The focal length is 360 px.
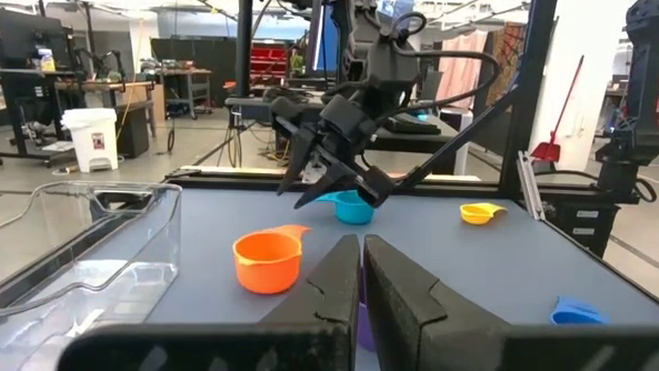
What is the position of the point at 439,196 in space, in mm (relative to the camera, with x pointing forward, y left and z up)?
(770, -235, -23)

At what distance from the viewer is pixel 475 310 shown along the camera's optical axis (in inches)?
2.45

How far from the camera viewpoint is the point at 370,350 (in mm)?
327

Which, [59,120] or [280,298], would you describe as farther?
[59,120]

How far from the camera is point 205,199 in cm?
69.9

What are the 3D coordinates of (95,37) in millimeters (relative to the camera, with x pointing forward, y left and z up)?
(4830, 3178, 2008)

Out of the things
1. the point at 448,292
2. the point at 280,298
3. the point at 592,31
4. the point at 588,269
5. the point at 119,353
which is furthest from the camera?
the point at 592,31

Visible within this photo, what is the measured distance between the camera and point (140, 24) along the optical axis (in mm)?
5028

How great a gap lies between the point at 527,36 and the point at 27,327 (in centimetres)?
86.2

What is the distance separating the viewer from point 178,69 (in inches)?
199.71

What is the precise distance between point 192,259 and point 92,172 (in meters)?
4.15

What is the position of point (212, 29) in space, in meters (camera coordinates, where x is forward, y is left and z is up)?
(5.203, 1.695, 2.263)

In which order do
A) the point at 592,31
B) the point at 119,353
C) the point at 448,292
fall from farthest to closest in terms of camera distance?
the point at 592,31 → the point at 448,292 → the point at 119,353

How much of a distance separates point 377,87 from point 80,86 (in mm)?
5044

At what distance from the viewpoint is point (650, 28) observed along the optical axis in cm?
68.6

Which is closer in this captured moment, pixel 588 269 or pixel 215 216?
pixel 588 269

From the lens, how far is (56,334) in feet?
1.05

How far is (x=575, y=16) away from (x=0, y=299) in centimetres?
448.8

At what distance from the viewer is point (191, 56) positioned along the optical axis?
208.25 inches

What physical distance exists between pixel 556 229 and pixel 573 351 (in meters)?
0.68

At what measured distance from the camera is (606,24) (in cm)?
338.4

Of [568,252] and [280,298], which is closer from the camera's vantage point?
[280,298]

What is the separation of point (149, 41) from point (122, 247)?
560.2cm
